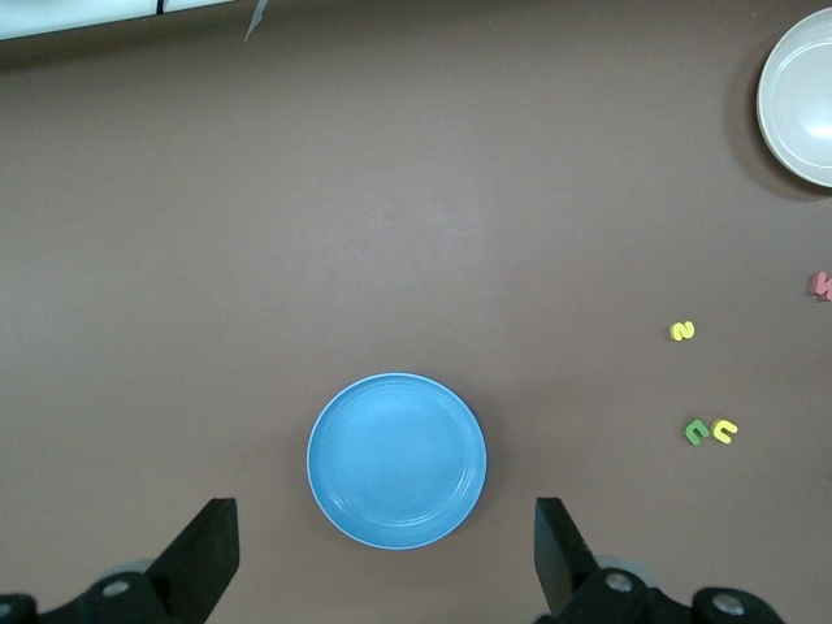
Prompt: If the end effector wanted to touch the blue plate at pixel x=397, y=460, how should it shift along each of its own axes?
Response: 16 millimetres left, then 135 millimetres down, then 397 millimetres forward

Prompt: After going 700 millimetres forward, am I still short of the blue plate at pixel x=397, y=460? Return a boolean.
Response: false

